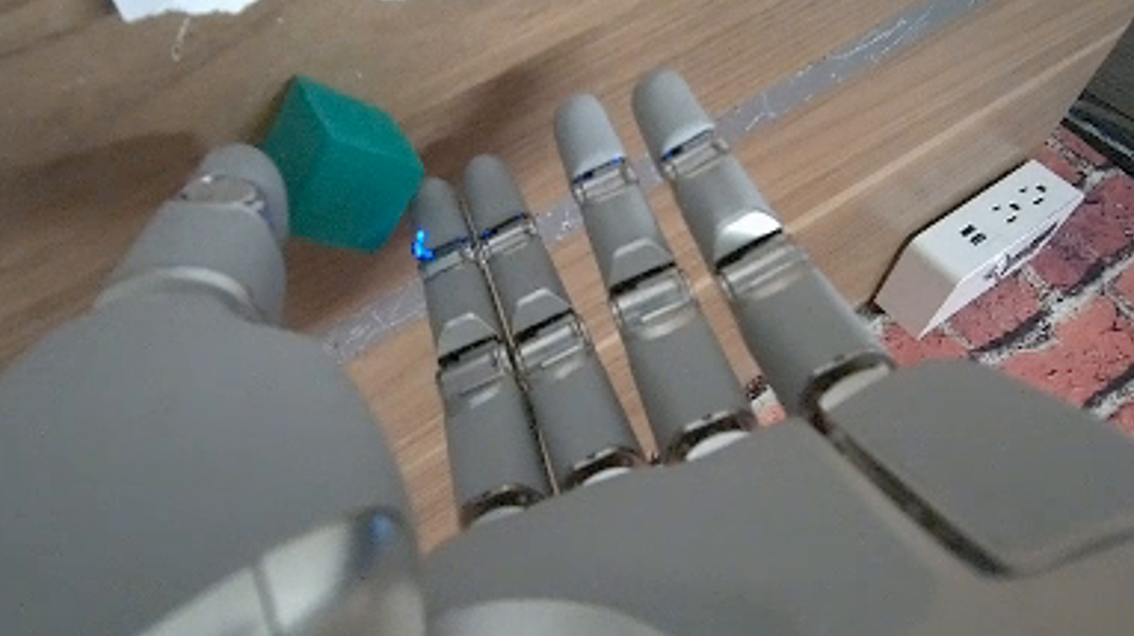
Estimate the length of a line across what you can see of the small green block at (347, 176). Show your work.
Real size ≈ 3.2 cm
Edges: (267, 138), (406, 204)
Apparent size = sqrt((406 - 267)^2 + (204 - 138)^2) = 154 px
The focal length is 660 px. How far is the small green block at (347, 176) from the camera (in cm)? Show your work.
Depth = focal length * real size / apparent size = 660 * 3.2 / 154 = 13.7 cm
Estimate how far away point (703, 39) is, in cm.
21.2
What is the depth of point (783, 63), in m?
0.246
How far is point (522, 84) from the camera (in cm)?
18.1
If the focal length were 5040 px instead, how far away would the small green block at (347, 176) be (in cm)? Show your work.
Depth = focal length * real size / apparent size = 5040 * 3.2 / 154 = 104.7 cm
